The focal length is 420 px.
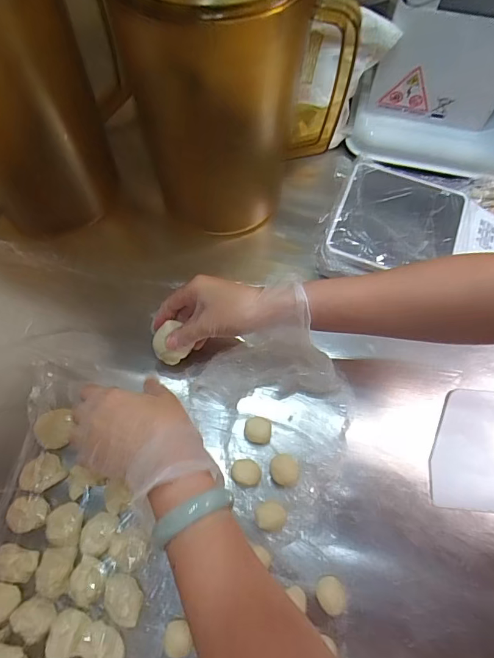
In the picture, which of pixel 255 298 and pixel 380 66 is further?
pixel 380 66

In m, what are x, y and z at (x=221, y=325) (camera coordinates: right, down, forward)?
(-0.024, -0.004, 0.399)

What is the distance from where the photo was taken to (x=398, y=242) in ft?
1.650

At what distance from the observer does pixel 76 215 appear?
58.2 centimetres

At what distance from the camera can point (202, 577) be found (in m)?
0.254

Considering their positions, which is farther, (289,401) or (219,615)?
(289,401)

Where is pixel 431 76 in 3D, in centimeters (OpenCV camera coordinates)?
(23.1, -31.7, 53.2)

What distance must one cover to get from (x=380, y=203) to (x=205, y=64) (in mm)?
275

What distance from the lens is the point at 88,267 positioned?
1.811 ft

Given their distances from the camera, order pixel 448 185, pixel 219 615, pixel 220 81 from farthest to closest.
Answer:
1. pixel 448 185
2. pixel 220 81
3. pixel 219 615

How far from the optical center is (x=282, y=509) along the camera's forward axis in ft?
1.389

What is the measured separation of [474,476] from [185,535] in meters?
0.333

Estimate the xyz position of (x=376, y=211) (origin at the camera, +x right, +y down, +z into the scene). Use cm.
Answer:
(15.9, -14.5, 52.2)

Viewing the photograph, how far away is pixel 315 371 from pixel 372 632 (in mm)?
247

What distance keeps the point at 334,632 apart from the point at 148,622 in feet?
0.566

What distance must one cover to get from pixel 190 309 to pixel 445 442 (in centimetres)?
31.2

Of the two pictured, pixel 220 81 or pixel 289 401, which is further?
pixel 289 401

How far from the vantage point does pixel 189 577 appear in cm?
25.8

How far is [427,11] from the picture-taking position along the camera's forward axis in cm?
46.9

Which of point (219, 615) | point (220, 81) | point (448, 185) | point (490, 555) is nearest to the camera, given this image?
point (219, 615)

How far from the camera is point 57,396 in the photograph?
47.2 cm

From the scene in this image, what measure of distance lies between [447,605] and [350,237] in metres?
0.391

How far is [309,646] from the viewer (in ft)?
0.756
